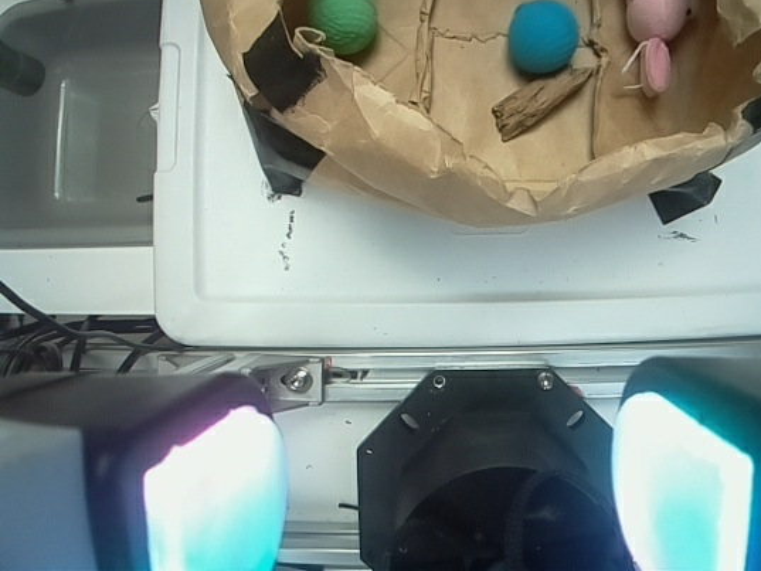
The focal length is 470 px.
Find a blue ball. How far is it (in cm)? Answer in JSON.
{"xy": [543, 26], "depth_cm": 25.4}
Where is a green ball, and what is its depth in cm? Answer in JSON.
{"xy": [342, 7], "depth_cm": 26.3}
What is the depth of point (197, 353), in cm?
28.4
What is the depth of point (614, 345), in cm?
27.6
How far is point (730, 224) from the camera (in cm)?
27.8
